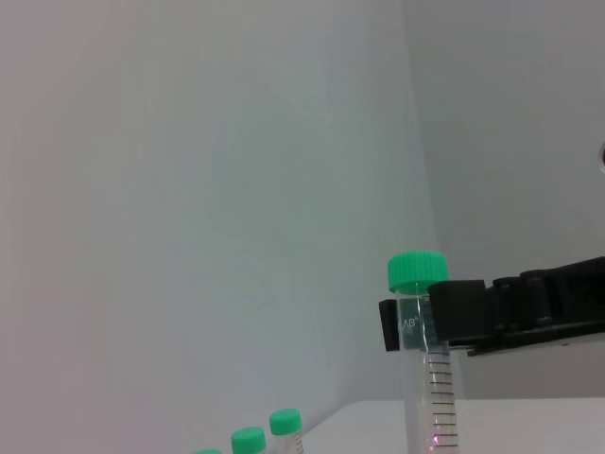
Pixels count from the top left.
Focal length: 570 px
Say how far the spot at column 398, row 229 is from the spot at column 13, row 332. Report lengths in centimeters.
61.6 centimeters
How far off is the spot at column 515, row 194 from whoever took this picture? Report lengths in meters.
0.858 meters
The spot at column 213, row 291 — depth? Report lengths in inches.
23.2 inches
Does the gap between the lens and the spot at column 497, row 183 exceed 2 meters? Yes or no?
no
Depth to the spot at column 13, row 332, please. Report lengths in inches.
17.0 inches
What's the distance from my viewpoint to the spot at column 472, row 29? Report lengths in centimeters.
88.8 centimeters
